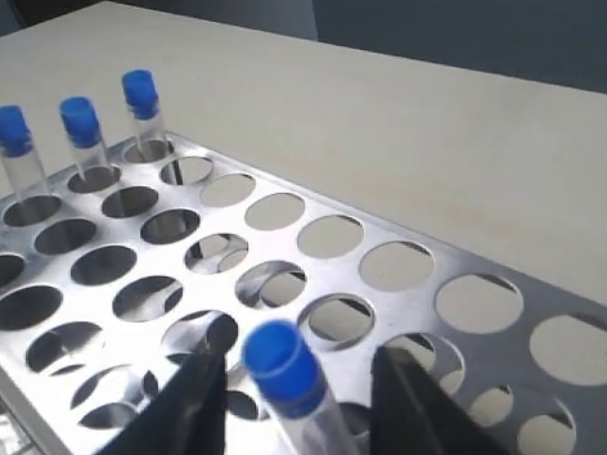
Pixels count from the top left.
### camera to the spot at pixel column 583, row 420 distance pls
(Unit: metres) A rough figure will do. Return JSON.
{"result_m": 0.13}

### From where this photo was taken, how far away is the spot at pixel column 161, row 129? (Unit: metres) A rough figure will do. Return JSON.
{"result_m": 0.26}

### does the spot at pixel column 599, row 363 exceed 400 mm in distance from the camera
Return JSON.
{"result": false}

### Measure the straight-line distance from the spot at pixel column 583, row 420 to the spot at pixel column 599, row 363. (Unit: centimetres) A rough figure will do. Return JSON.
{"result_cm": 13}

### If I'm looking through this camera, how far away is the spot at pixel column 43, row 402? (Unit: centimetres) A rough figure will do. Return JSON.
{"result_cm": 16}

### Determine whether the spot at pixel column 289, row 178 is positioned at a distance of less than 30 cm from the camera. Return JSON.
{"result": false}

